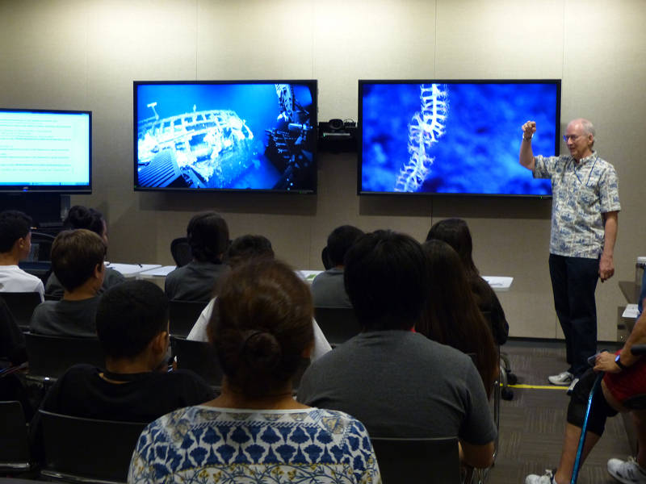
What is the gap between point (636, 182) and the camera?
6098 mm

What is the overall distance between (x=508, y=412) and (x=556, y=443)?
55 centimetres

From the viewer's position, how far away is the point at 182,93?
259 inches

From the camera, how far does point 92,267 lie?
9.69 feet

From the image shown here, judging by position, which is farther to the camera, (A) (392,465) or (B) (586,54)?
(B) (586,54)

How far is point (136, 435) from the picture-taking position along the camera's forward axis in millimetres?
1855

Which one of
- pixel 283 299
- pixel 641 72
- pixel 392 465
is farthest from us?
pixel 641 72

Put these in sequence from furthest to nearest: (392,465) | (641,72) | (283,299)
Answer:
1. (641,72)
2. (392,465)
3. (283,299)

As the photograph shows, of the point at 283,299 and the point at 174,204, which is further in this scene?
the point at 174,204

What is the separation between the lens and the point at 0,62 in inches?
283

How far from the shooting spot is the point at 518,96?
6.02 m

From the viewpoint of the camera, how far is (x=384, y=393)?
5.78 feet

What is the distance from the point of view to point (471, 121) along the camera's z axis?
6105 mm

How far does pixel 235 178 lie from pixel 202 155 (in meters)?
0.35

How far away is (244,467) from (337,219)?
546 cm

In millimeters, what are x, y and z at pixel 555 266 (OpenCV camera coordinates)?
(1549, 164, 5148)

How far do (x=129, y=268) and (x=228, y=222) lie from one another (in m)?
1.84

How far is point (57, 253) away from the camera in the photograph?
2.99m

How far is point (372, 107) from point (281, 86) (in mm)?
774

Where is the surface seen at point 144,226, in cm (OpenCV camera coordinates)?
(-164, -14, 710)

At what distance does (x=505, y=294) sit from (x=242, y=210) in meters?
2.39

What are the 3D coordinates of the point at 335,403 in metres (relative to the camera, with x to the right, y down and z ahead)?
(0.03, 0.37, 1.77)
